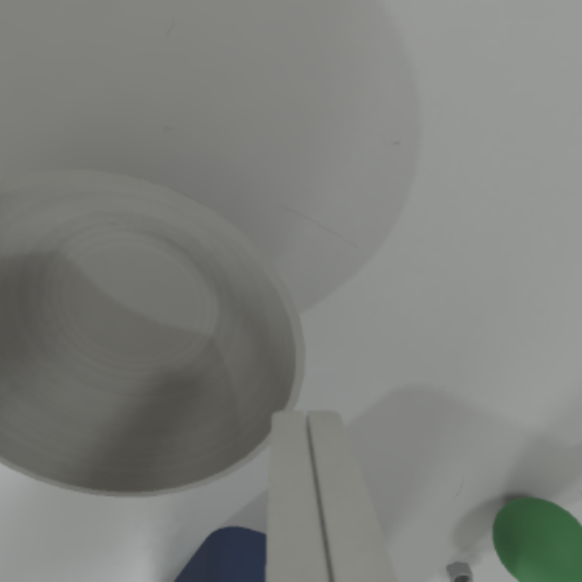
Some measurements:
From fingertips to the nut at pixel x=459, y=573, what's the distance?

23.9 cm.

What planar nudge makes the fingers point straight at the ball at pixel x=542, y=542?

Translate 12.5 cm to the right and 12.5 cm down.

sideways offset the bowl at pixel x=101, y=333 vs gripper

Best guess: 7.5 cm to the left.

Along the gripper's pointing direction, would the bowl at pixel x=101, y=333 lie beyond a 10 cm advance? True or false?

false

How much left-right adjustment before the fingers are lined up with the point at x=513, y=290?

It's 9.2 cm to the right.

